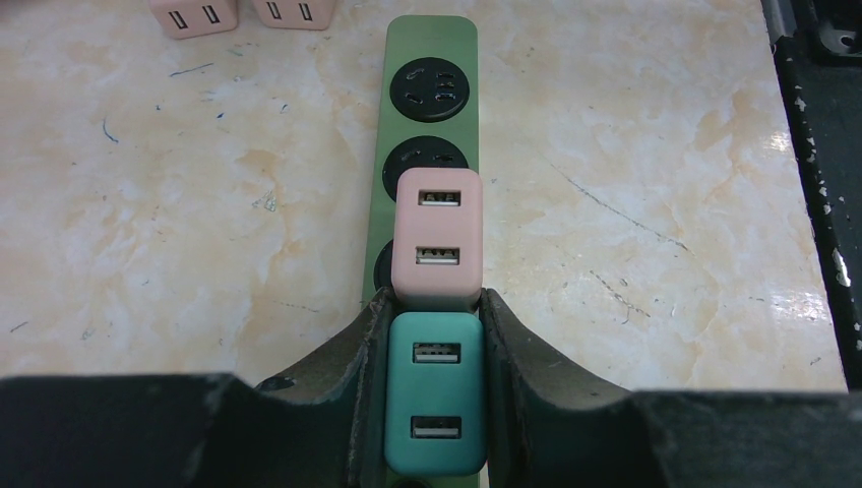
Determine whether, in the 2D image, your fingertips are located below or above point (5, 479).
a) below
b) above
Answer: b) above
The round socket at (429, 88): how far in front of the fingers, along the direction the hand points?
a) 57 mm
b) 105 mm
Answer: b) 105 mm
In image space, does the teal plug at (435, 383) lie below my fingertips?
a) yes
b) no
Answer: a) yes
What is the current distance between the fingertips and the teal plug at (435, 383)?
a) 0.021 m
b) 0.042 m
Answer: b) 0.042 m
